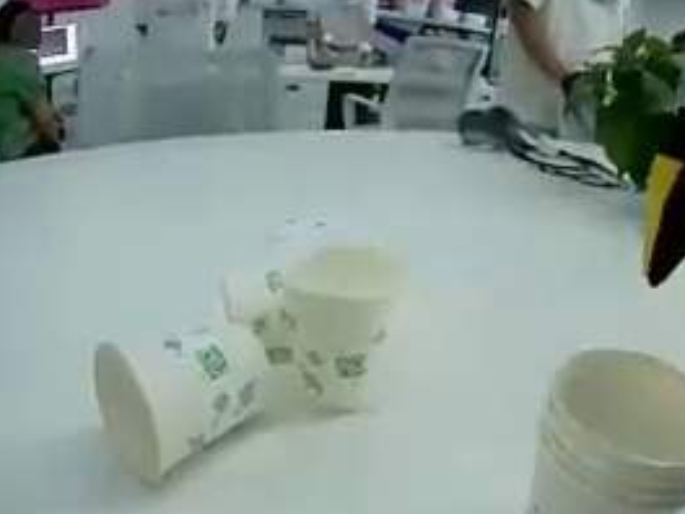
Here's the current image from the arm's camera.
Input: Give me the range from the camera to point column 662, row 312.
Options: 47cm | 81cm
Output: 47cm
Input: Tell me how far it is between point column 598, row 286 and point column 330, row 50.
Options: 1130cm | 360cm | 638cm | 203cm
Output: 360cm
Input: What depth does the camera see point column 403, row 372 at?
Options: 112cm | 37cm | 21cm | 64cm
Output: 37cm
